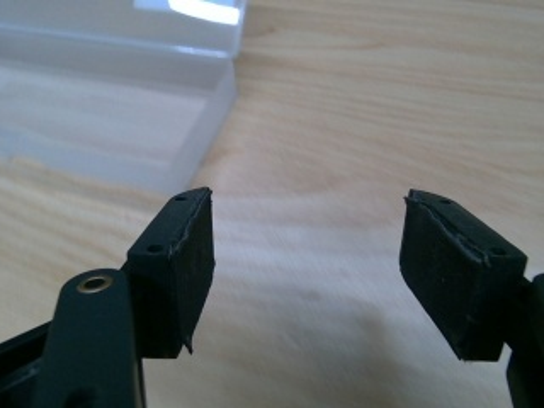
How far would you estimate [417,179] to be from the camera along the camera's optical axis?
15.3 centimetres

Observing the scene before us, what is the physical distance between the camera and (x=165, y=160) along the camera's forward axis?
171 mm

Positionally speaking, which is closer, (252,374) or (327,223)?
(252,374)

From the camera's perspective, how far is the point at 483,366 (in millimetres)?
113

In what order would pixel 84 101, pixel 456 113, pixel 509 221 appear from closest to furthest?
pixel 509 221
pixel 456 113
pixel 84 101

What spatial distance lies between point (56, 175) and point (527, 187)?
0.669ft

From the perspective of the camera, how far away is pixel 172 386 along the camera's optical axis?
0.385 ft

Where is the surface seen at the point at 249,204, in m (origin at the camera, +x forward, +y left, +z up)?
(0.153, 0.009, 0.000)

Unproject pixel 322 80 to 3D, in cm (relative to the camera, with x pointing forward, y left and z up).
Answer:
(19.2, -2.6, 6.4)

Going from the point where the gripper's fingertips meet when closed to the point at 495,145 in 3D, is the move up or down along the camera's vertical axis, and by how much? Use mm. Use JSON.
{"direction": "up", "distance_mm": 32}

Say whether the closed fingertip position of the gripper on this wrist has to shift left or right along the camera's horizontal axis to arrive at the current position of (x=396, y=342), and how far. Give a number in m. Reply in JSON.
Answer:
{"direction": "right", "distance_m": 0.030}

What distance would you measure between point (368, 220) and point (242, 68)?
0.371 ft

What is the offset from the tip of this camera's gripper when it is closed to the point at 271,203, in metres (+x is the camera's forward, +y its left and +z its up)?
(0.041, 0.011, 0.007)

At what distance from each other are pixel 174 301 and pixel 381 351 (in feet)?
0.251

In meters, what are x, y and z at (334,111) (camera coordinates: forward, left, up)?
(0.179, -0.030, 0.045)

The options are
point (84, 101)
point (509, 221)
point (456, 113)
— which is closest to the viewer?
point (509, 221)

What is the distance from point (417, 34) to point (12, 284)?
0.231 metres

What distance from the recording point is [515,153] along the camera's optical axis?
0.512ft

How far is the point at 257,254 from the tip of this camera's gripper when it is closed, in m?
0.035

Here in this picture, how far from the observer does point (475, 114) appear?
0.171 m

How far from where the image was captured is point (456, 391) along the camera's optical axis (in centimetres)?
11.0

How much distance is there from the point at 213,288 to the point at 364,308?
2.12 inches

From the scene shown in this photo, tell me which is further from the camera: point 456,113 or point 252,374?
point 456,113

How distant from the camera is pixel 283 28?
22.1cm

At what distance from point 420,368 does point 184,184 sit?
114mm

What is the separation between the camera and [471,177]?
15.1 centimetres

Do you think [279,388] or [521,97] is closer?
[279,388]
